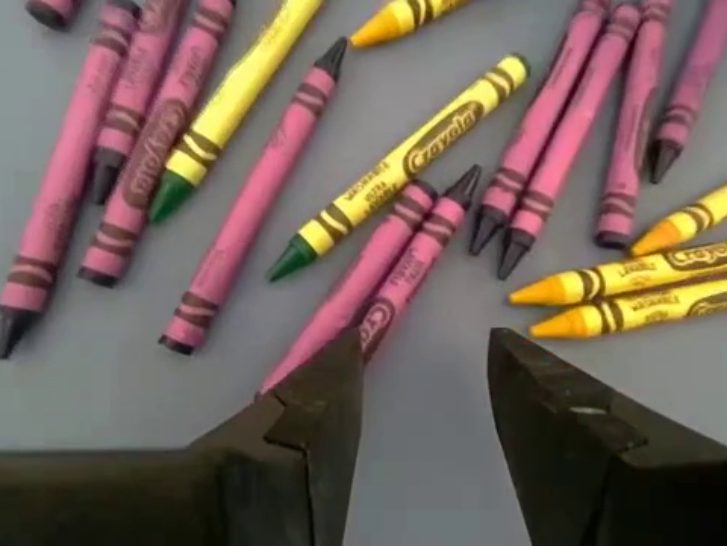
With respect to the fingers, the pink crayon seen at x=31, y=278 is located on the left.
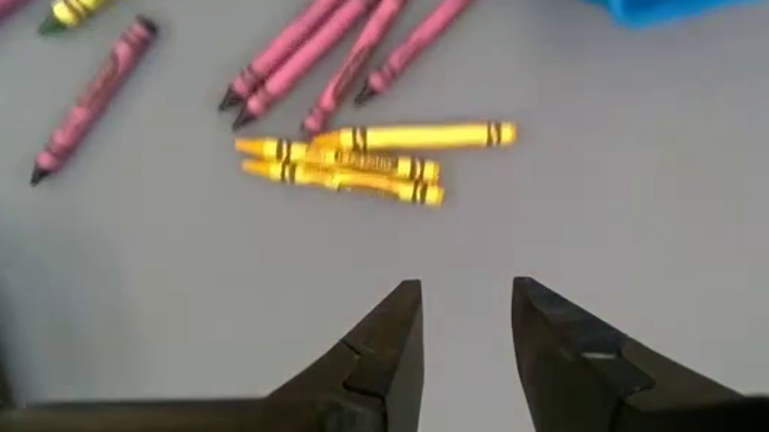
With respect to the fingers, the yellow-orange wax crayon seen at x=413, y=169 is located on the left.
